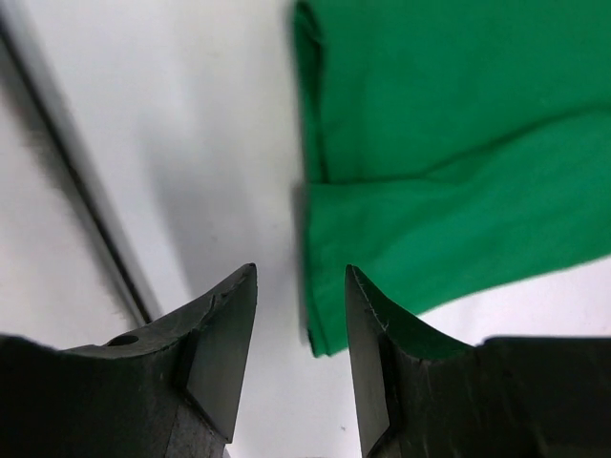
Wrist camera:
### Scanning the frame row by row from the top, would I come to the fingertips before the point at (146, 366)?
yes

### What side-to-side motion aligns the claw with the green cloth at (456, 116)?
2.6 in to the right

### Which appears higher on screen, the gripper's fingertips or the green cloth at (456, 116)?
the green cloth at (456, 116)

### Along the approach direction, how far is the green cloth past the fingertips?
2.3 in

